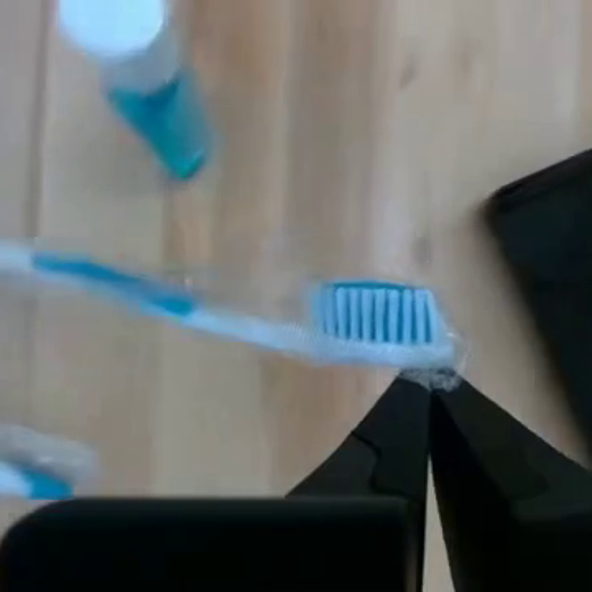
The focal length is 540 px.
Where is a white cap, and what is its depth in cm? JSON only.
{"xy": [119, 30], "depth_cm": 11.7}
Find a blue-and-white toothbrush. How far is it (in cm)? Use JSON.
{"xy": [370, 323], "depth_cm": 11.2}
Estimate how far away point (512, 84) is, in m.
0.236
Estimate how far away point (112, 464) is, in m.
0.195
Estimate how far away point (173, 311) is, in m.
0.202
